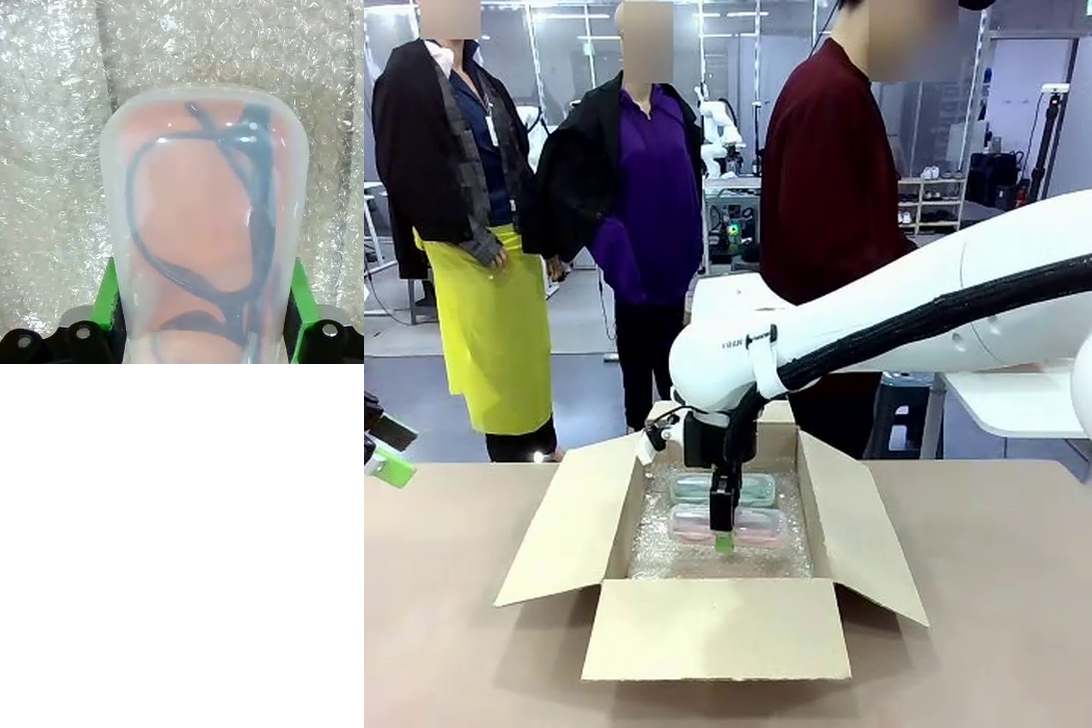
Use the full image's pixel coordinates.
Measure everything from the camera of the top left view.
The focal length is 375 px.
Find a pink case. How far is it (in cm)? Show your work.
Pixel: (200, 244)
Edges: (113, 249), (296, 249)
Size in pixels = 296 − 113 = 183 px
Physical size ≈ 5.8 cm
Distance from the camera = focal length × physical size ÷ size in pixels = 375 × 5.8 ÷ 183 = 11.9 cm
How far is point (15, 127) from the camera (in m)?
0.155
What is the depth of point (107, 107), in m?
0.148
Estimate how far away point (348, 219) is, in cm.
15.9
